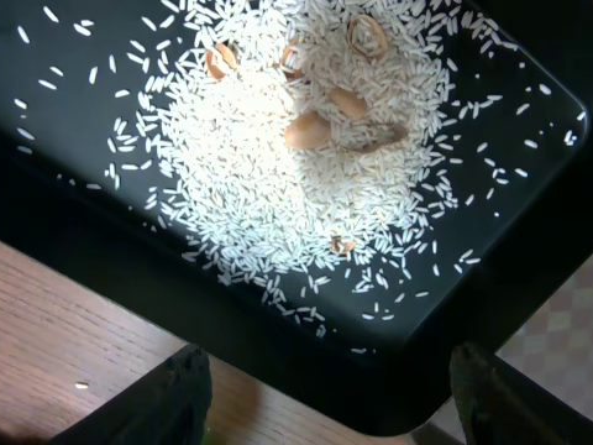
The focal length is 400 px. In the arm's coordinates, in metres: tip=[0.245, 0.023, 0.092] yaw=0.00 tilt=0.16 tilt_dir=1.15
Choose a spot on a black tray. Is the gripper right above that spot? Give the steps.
Black tray: pixel (381, 391)
Going straight down, the gripper lands at: (312, 230)
Gap right in the image ≈ 0.035 m
Gap up in the image ≈ -0.085 m
Image right, in the arm's axes = (cos(yaw), sin(yaw)) = (cos(0.00), sin(0.00)) = (1.000, 0.000)
Image up, in the arm's axes = (-sin(yaw), cos(yaw)) = (0.000, 1.000)
Move = gap right × image right + gap up × image up = 0.035 × (1.000, 0.000) + (-0.085) × (0.000, 1.000) = (0.035, -0.085) m
New position = tip + move = (0.245, 0.023) + (0.035, -0.085) = (0.280, -0.062) m
Length of the move = √(0.035² + (-0.085)²) = 0.092 m
Lined up (within 0.02 m)? 0.092 ≥ 0.02, so no
